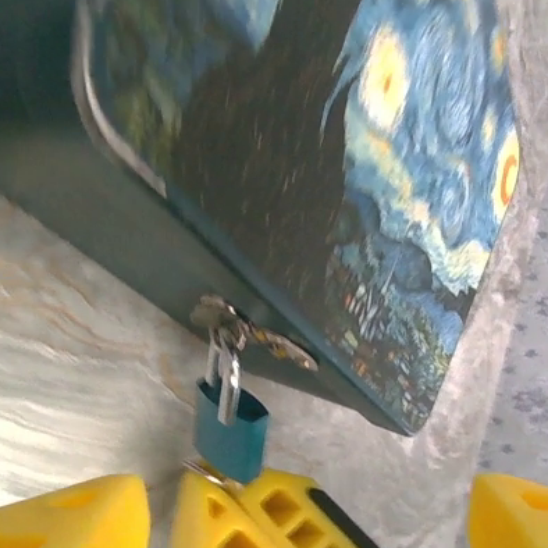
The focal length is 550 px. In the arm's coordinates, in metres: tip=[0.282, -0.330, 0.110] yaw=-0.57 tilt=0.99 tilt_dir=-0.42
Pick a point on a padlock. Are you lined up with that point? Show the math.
Padlock: pixel (231, 417)
Spot straight below the gripper: (6, 370)
Offset right in the picture ≈ 0.035 m
Offset up in the picture ≈ -0.016 m
Picture right, in the arm's axes = (cos(yaw), sin(yaw)) = (cos(-0.57), sin(-0.57)) = (0.842, -0.540)
Picture up, in the arm's axes = (-sin(yaw), cos(yaw)) = (0.540, 0.842)
Move = offset right × picture right + offset up × picture up = 0.035 × (0.842, -0.540) + (-0.016) × (0.540, 0.842) = (0.021, -0.032) m
Goal = tip + move = (0.282, -0.330) + (0.021, -0.032) = (0.303, -0.362) m
Distance to move = √(0.021² + (-0.032)²) = 0.038 m
Lined up (within 0.02 m)? 0.038 ≥ 0.02, so no
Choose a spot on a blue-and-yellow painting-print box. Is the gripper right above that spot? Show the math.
Blue-and-yellow painting-print box: pixel (284, 139)
Spot straight below the gripper: (6, 370)
Offset right in the picture ≈ 0.021 m
Offset up in the picture ≈ 0.060 m
Picture right, in the arm's axes = (cos(yaw), sin(yaw)) = (cos(-0.57), sin(-0.57)) = (0.842, -0.540)
Picture up, in the arm's axes = (-sin(yaw), cos(yaw)) = (0.540, 0.842)
Move = offset right × picture right + offset up × picture up = 0.021 × (0.842, -0.540) + 0.060 × (0.540, 0.842) = (0.050, 0.039) m
Goal = tip + move = (0.282, -0.330) + (0.050, 0.039) = (0.332, -0.291) m
Distance to move = √(0.050² + 0.039²) = 0.063 m
Lined up (within 0.02 m)? 0.063 ≥ 0.02, so no
